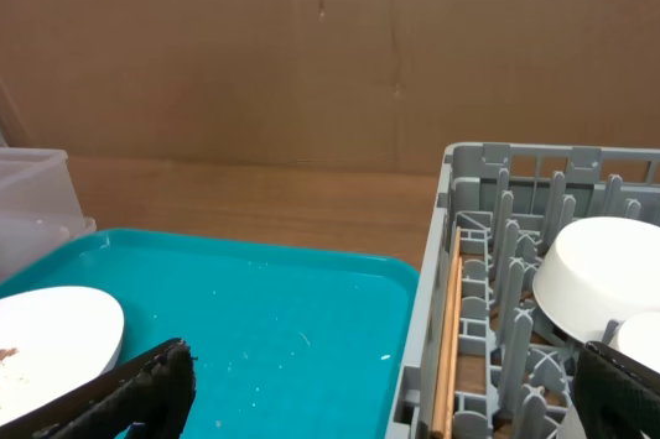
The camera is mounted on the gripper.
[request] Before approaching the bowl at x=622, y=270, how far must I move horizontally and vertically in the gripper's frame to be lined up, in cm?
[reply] Aligning the claw with the bowl at x=622, y=270 in gripper coordinates takes 15.3cm right and 6.8cm down.
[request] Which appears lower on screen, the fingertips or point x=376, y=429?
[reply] Point x=376, y=429 is lower in the photo.
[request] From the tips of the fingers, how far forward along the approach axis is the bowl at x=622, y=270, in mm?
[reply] Only counting the approach direction, the bowl at x=622, y=270 is forward of the fingertip plane by 148mm.
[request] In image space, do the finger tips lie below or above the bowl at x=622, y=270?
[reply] In the camera image, the finger tips are below the bowl at x=622, y=270.
